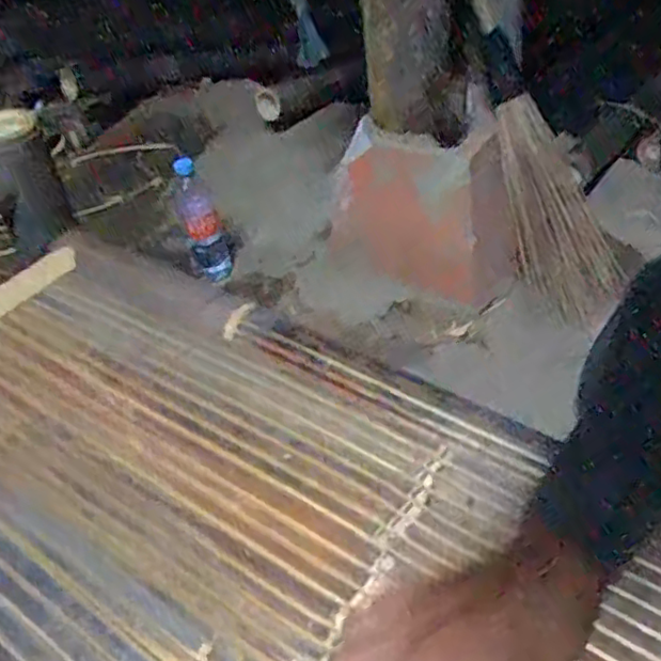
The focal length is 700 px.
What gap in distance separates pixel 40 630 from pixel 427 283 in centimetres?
86.5

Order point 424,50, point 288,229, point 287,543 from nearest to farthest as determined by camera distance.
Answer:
point 287,543 < point 424,50 < point 288,229

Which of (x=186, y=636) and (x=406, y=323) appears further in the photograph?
(x=406, y=323)

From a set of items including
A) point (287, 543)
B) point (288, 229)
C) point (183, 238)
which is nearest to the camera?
point (287, 543)

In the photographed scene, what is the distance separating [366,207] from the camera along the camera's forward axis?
1211mm

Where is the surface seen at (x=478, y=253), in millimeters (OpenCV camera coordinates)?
(249, -129, 1168)

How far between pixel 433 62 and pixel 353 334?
443 millimetres

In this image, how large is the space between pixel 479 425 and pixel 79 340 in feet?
1.320

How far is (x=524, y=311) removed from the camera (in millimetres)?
1139

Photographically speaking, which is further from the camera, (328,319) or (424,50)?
(328,319)

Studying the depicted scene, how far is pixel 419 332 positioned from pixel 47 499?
27.95 inches

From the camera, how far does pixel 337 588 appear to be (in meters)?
0.495

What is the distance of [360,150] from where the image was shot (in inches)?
44.95

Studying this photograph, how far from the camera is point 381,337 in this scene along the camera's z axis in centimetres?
116.6

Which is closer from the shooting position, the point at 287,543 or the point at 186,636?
the point at 186,636

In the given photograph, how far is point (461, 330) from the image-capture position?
45.50 inches

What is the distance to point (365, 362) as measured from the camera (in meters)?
0.653

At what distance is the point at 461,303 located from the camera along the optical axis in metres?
1.184

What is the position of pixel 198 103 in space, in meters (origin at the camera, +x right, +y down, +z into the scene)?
(-0.289, -0.498, 1.549)

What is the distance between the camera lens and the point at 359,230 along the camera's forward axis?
1.244 metres

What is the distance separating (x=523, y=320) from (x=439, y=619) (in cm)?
81.4

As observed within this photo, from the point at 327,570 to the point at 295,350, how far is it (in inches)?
8.83

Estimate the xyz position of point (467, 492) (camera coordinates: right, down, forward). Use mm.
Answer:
(106, 125, 538)
